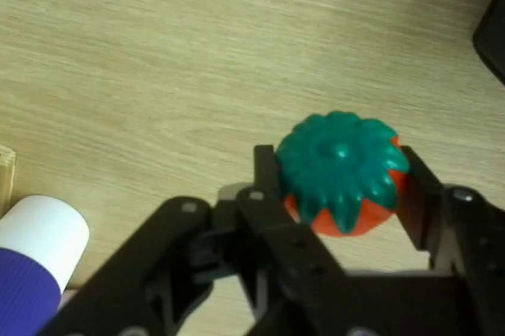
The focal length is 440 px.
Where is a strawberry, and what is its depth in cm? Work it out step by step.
Location: (342, 161)
Edge pixels: (336, 111), (352, 235)
Size in the image = √((352 - 336)² + (235 - 111)²) = 125 px
True size ≈ 4.3 cm
Depth = focal length × true size / size in the image = 440 × 4.3 / 125 = 15.1 cm
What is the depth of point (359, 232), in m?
0.14
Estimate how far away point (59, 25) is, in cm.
28.7
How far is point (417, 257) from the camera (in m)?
0.35
